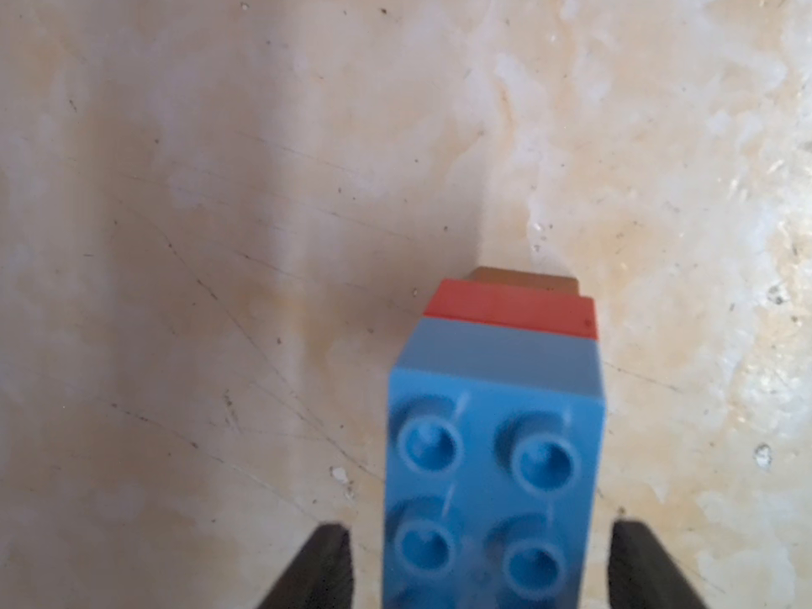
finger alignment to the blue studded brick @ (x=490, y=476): 2 millimetres right; 23 millimetres up
